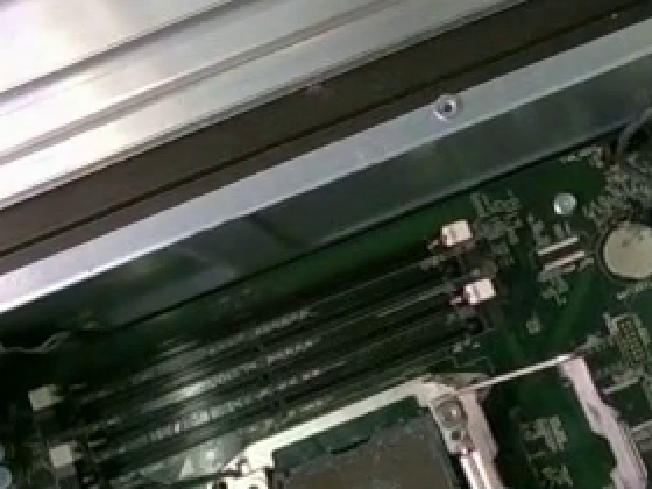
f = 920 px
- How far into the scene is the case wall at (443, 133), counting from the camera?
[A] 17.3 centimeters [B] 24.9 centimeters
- [A] 17.3 centimeters
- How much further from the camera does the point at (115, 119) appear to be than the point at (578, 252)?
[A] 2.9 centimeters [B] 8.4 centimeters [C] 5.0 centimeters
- [C] 5.0 centimeters
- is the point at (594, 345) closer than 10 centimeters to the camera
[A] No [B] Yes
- [A] No
